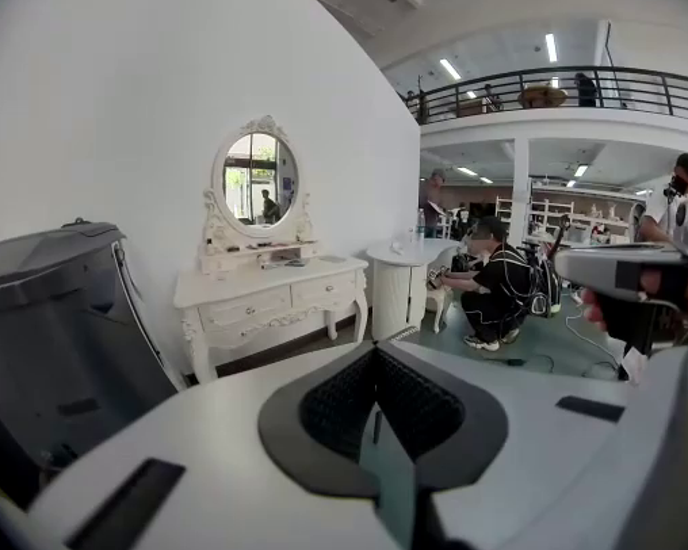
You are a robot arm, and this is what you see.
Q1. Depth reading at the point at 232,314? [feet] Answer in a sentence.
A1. It's about 2.7 feet away.

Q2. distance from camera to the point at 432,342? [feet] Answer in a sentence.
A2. I'd estimate 5.3 feet.

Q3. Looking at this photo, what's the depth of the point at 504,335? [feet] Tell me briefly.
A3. About 4.3 feet from the camera.

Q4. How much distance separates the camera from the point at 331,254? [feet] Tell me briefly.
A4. Roughly 5.1 feet.

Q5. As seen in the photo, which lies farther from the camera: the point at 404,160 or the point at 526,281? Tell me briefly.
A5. The point at 404,160, I'd say.

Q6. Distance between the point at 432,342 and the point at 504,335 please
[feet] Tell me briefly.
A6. Looks like 1.9 feet.

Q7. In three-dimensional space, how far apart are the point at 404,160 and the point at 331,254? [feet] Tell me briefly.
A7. About 4.2 feet, straight-line.

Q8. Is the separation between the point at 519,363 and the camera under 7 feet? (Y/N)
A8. Y

